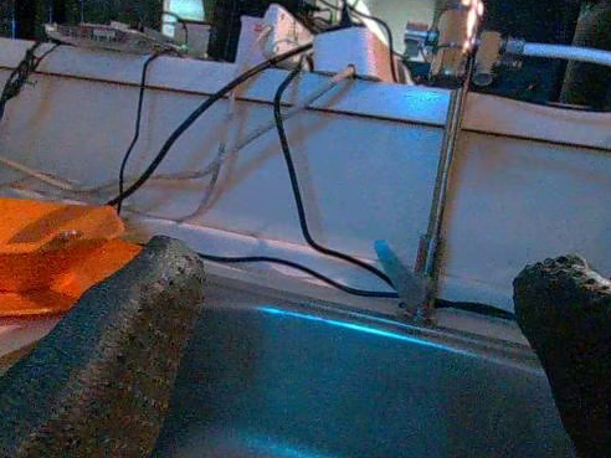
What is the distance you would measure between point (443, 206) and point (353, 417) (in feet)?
0.722

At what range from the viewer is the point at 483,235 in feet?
1.639

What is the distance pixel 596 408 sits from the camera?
0.074m

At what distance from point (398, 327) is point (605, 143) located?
0.251 m

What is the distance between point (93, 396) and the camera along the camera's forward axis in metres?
0.061

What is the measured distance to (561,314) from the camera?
3.34 inches

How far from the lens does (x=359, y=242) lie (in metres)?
0.535

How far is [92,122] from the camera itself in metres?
0.616

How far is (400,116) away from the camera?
490mm

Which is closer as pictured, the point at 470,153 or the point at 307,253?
the point at 470,153

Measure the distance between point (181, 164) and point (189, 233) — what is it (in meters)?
0.083

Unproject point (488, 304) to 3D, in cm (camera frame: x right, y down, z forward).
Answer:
(19.1, 7.9, 50.9)

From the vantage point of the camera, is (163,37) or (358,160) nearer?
(358,160)

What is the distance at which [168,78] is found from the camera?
0.564 m

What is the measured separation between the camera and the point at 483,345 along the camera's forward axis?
0.451 metres

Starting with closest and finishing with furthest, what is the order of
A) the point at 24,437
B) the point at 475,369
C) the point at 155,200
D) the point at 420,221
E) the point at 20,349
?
the point at 24,437, the point at 20,349, the point at 475,369, the point at 420,221, the point at 155,200

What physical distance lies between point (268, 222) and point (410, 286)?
0.617ft

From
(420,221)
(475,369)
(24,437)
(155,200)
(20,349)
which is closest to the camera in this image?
(24,437)

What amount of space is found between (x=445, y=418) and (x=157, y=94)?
1.512ft

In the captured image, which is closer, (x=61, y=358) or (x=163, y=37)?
(x=61, y=358)

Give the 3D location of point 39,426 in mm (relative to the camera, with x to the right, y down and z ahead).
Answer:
(-28, 21, 54)

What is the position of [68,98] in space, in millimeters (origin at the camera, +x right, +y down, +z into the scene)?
(-289, -159, 622)

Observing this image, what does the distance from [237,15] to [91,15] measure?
204 mm
